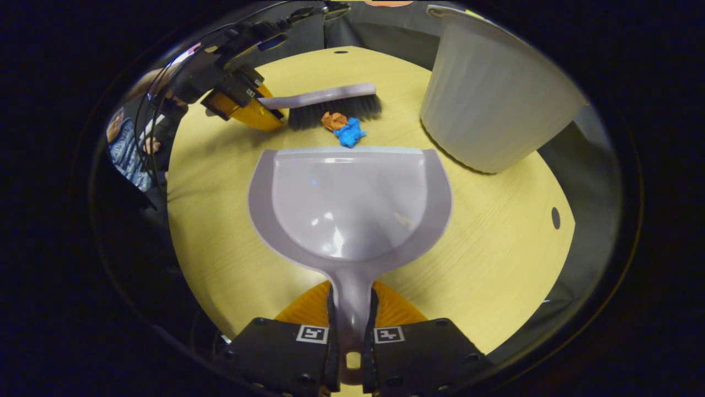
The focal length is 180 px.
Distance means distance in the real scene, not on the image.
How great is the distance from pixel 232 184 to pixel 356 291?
0.259 m

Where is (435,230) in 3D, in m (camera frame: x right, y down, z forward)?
(0.083, 0.016, 0.158)

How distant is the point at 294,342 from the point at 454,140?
283 mm

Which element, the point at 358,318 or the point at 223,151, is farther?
the point at 223,151

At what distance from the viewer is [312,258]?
167 mm

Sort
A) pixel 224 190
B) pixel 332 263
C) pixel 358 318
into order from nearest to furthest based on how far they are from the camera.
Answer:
1. pixel 358 318
2. pixel 332 263
3. pixel 224 190

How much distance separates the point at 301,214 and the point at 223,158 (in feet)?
0.767

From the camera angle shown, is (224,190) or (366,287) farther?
(224,190)

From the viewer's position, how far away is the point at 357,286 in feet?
0.417

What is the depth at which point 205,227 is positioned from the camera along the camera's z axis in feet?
0.738

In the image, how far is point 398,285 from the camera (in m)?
0.184

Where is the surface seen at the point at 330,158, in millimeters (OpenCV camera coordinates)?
(-21, -79, 209)

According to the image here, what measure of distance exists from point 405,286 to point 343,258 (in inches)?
3.16

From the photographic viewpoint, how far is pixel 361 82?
31.7 centimetres

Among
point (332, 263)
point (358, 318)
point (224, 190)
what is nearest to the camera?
point (358, 318)

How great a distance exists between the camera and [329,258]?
17.9 centimetres

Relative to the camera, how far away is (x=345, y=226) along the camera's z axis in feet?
0.626

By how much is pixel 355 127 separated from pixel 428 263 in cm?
22.5

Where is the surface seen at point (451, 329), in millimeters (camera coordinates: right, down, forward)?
(53, 66, 63)

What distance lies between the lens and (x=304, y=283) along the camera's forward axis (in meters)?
0.191

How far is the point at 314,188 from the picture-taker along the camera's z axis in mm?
203

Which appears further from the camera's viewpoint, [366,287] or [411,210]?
[411,210]

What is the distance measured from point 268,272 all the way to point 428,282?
19.1 cm
